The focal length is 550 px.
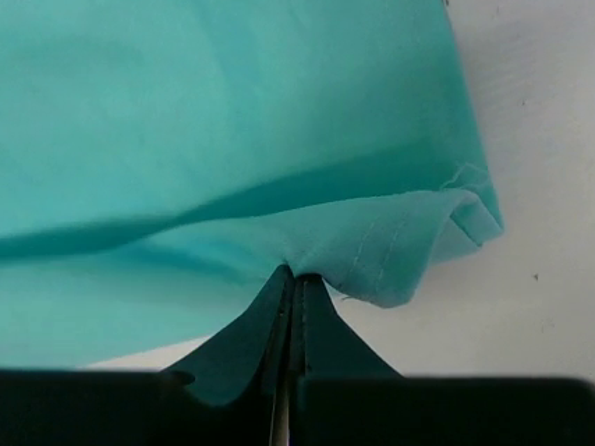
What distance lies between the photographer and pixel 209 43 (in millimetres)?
183

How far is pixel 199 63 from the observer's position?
187mm

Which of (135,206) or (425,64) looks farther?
(135,206)

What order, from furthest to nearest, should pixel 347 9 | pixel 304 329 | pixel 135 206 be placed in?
1. pixel 135 206
2. pixel 347 9
3. pixel 304 329

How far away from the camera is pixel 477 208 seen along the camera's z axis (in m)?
0.20

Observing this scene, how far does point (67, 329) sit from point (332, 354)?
0.20 meters

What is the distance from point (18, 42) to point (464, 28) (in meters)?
0.15

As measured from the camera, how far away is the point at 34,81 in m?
0.20

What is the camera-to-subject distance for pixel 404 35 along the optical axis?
175 millimetres

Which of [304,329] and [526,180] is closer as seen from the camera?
[304,329]

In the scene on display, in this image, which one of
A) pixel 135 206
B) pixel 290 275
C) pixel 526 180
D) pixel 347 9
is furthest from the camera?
pixel 135 206

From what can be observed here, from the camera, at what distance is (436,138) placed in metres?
0.19

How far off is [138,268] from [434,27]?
146mm

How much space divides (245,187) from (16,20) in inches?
3.78

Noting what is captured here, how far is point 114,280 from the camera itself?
0.23m

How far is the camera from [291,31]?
0.18 meters

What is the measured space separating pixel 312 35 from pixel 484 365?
16.1 centimetres

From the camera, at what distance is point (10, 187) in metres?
0.22

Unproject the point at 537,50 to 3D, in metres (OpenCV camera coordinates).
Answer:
(0.078, -0.056, 0.173)

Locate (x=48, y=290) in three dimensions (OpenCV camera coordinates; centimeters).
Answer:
(-10.6, 2.9, 23.7)

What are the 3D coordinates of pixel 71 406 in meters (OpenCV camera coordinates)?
(-0.013, 0.011, 0.033)

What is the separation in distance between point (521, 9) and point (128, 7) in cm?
12.7
